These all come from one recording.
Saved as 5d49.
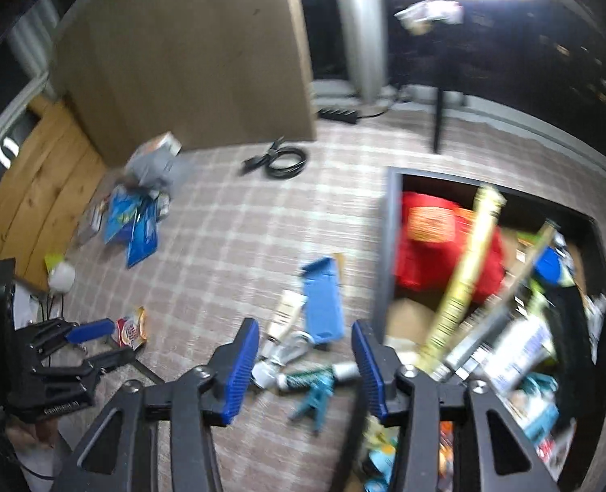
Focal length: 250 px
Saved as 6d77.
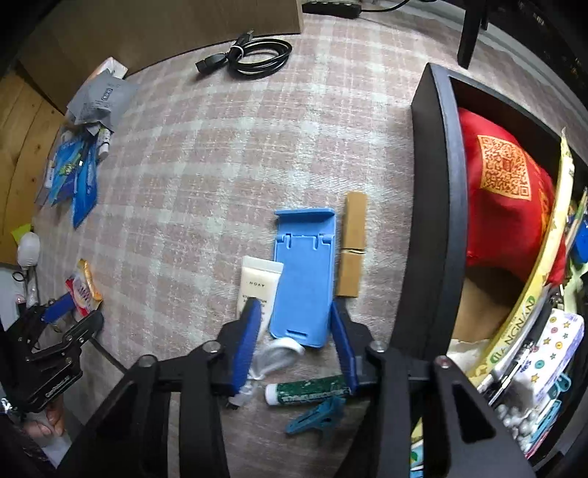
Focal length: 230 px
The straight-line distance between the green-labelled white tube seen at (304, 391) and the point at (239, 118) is 19.1 centimetres.
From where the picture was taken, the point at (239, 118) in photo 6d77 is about 14.9 centimetres away.
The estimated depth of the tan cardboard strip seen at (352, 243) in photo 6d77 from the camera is 11.8 centimetres.
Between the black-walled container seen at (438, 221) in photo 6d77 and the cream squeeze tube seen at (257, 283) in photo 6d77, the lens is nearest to the black-walled container.
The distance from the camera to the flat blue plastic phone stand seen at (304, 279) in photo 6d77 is 12.4 centimetres.
